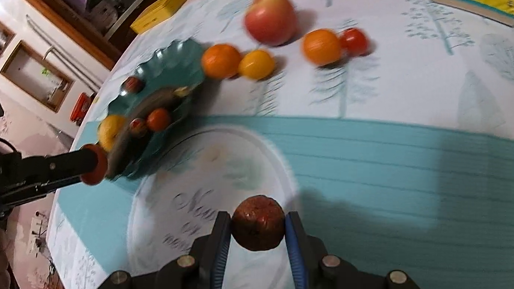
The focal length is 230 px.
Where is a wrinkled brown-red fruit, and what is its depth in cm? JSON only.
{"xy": [257, 225], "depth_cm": 11.6}
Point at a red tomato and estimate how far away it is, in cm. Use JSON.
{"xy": [354, 41], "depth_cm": 17.3}
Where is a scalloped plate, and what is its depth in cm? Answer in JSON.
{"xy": [174, 65], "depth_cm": 32.2}
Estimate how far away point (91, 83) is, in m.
1.216
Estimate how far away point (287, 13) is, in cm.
20.6
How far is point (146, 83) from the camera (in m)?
0.351
